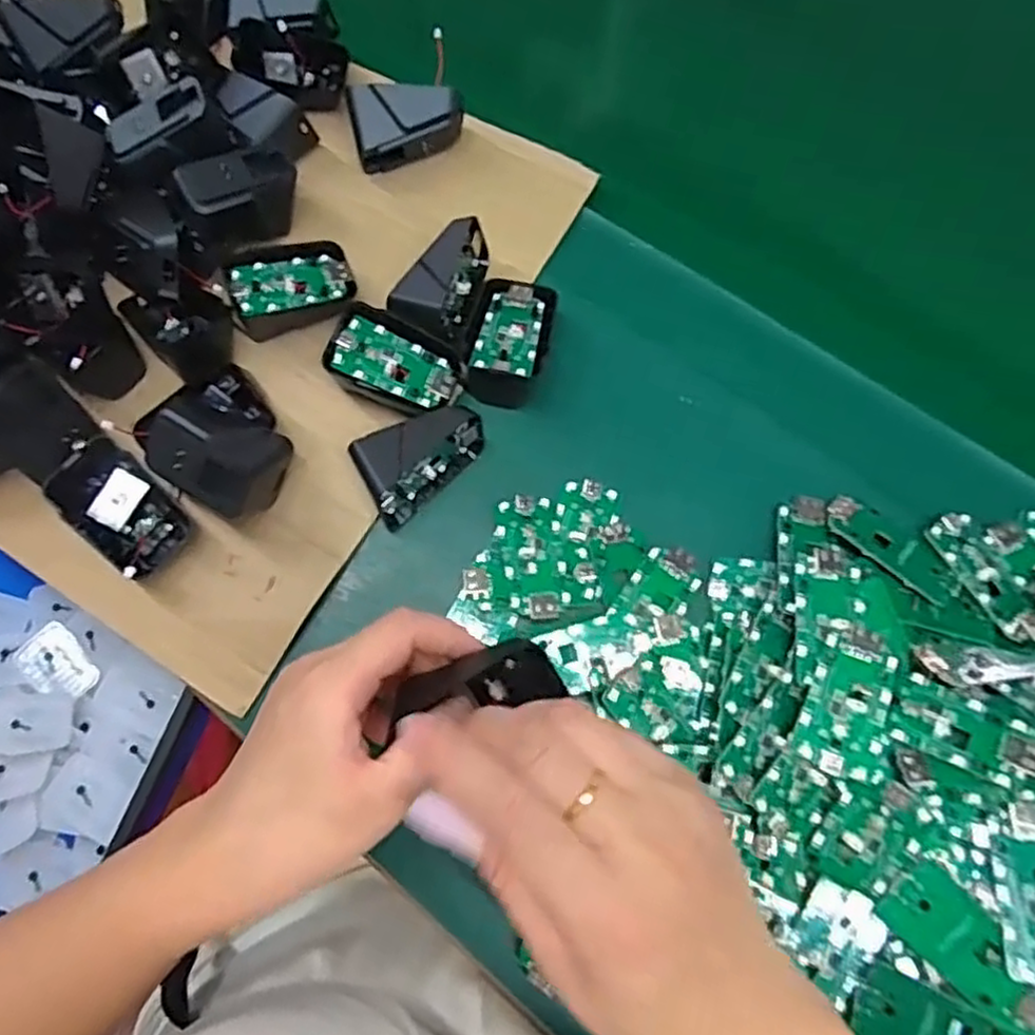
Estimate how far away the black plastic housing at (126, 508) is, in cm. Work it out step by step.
Endpoints: (68, 458), (173, 558)
True size ~ 7.4 cm
Size in pixels = sqrt((173 - 68)**2 + (558 - 458)**2) = 145 px
Focal length ~ 750 px
Distance from the camera = focal length * true size / size in pixels = 750 * 7.4 / 145 = 38.3 cm
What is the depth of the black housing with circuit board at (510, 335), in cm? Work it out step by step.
Endpoints: (529, 283), (489, 405)
True size ~ 7.0 cm
Size in pixels = sqrt((529 - 489)**2 + (405 - 283)**2) = 128 px
Distance from the camera = focal length * true size / size in pixels = 750 * 7.0 / 128 = 41.0 cm
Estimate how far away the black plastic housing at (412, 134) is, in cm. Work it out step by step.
Endpoints: (350, 122), (463, 122)
True size ~ 6.8 cm
Size in pixels = 463 - 350 = 113 px
Distance from the camera = focal length * true size / size in pixels = 750 * 6.8 / 113 = 45.1 cm
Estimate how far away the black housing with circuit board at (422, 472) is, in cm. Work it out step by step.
Endpoints: (364, 483), (483, 424)
True size ~ 6.8 cm
Size in pixels = sqrt((483 - 364)**2 + (483 - 424)**2) = 133 px
Distance from the camera = focal length * true size / size in pixels = 750 * 6.8 / 133 = 38.3 cm
